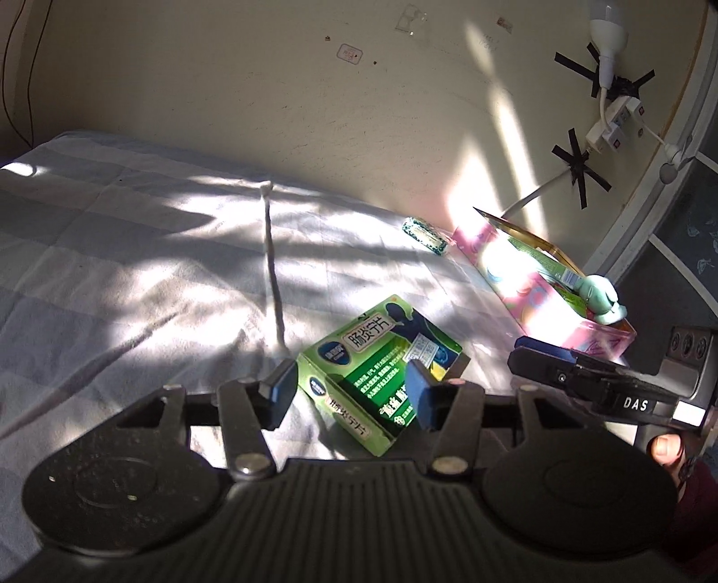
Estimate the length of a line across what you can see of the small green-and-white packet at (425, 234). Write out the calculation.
Actual size ≈ 7.4 cm
Endpoints: (405, 220), (445, 249)
Size in the image = √((445 - 405)² + (249 - 220)²) = 49 px
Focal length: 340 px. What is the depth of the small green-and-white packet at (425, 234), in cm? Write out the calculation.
Distance = focal length · actual size / size in the image = 340 · 7.4 / 49 = 51.3 cm
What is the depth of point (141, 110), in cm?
37.9
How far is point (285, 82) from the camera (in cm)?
40.3
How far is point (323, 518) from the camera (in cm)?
4.7
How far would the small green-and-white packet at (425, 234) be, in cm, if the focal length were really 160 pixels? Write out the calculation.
Distance = focal length · actual size / size in the image = 160 · 7.4 / 49 = 24.2 cm
